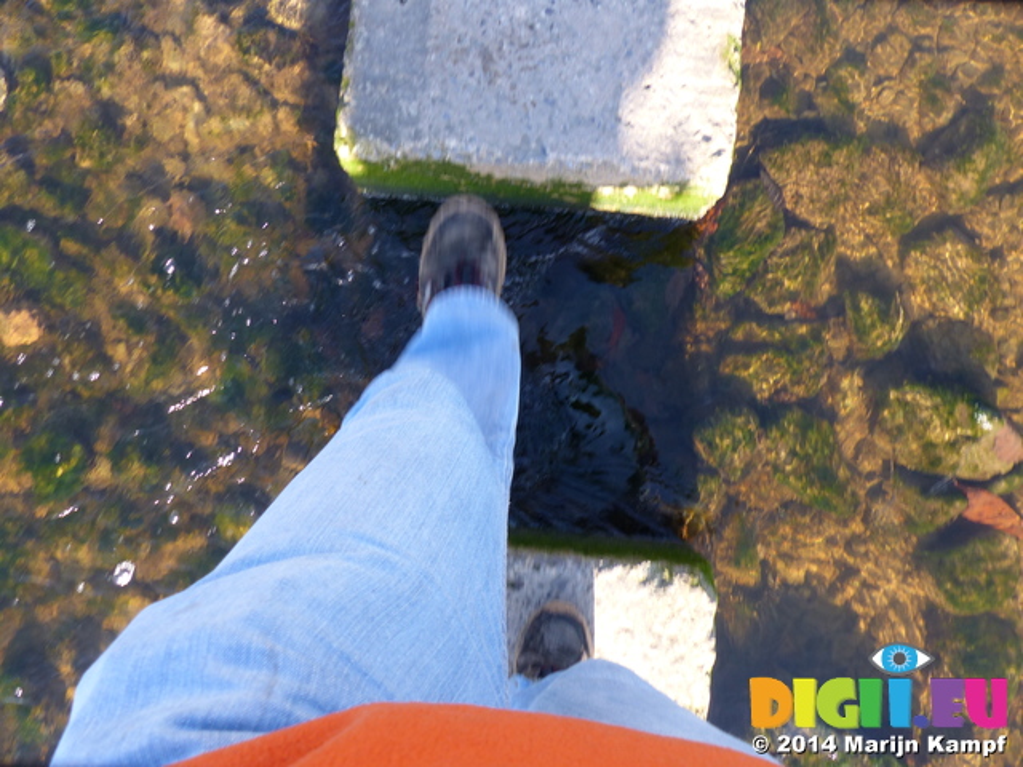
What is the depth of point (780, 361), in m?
2.096
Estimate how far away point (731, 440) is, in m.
2.078
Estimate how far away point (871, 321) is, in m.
2.100
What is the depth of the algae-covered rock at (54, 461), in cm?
206.6
